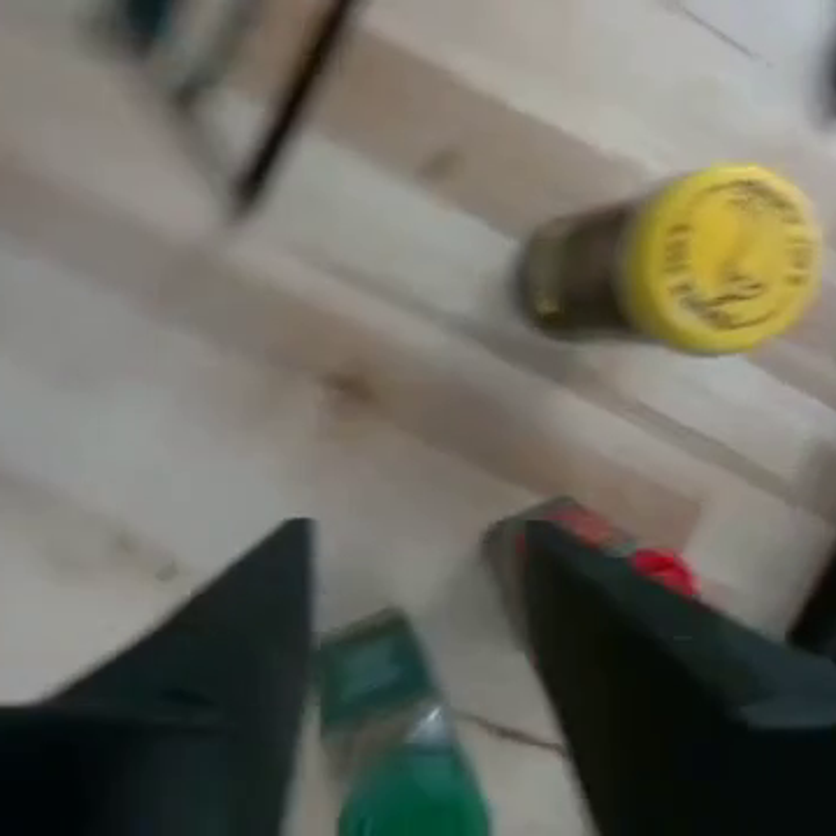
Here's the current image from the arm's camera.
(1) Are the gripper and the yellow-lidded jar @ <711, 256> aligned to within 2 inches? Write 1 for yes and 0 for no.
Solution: 0
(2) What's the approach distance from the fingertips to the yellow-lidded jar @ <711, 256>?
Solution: 9.6 centimeters.
